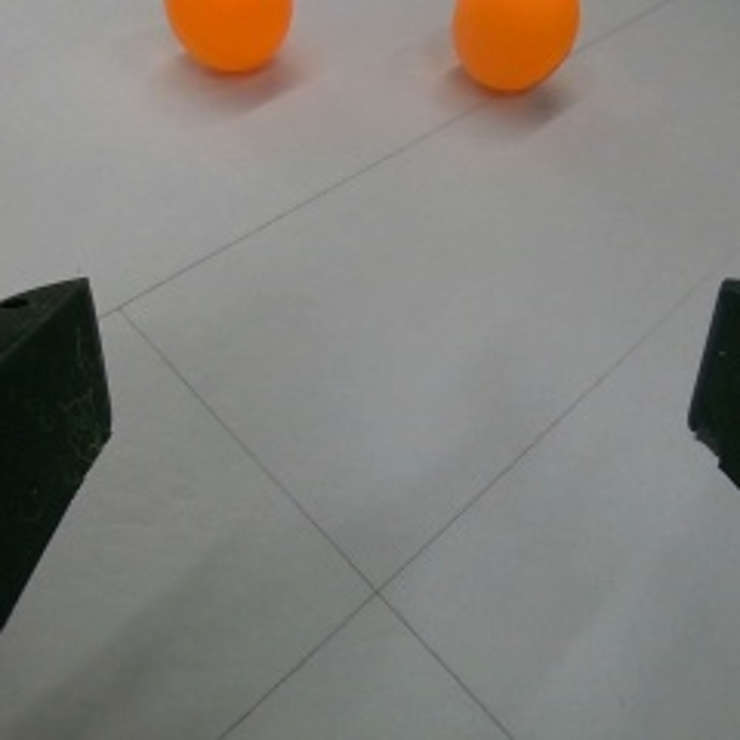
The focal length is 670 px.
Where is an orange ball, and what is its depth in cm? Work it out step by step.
Position in the image: (513, 35)
Edge pixels: (457, 46), (571, 46)
Size in pixels = 571 − 457 = 114 px
Physical size ≈ 3.5 cm
Distance from the camera = focal length × physical size ÷ size in pixels = 670 × 3.5 ÷ 114 = 20.6 cm
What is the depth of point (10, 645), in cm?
11.7
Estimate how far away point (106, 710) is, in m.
0.112
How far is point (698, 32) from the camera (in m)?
0.262
